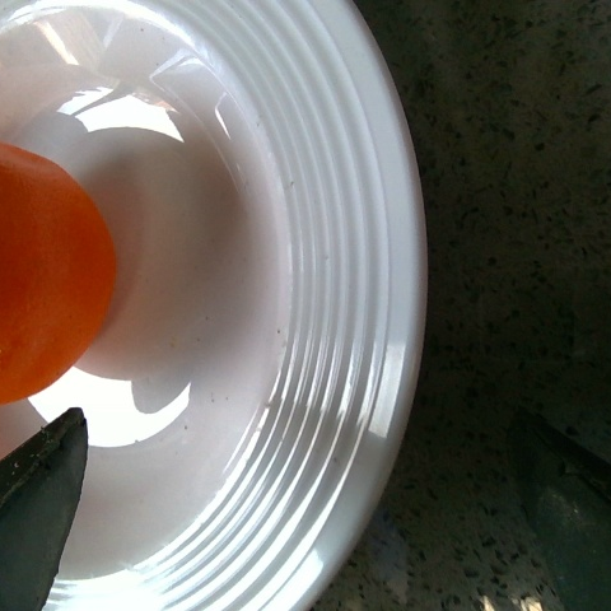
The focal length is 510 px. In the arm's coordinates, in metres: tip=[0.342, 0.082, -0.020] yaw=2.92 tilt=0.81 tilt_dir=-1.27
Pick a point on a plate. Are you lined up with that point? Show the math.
Plate: pixel (232, 133)
Going straight down, the gripper lands at: (306, 423)
Gap right in the picture: about -0.021 m
Gap up in the picture: about 0.071 m
Picture right, in the arm's axes = (cos(yaw), sin(yaw)) = (cos(2.92), sin(2.92)) = (-0.976, 0.220)
Picture up, in the arm's axes = (-sin(yaw), cos(yaw)) = (-0.220, -0.976)
Move = gap right * picture right + gap up * picture up = -0.021 * (-0.976, 0.220) + 0.071 * (-0.220, -0.976) = (0.005, -0.074) m
New position = tip + move = (0.342, 0.082) + (0.005, -0.074) = (0.347, 0.008) m
Length of the move = sqrt(0.005^2 + (-0.074)^2) = 0.074 m
Lined up (within 0.02 m)? 0.074 >= 0.02, so no
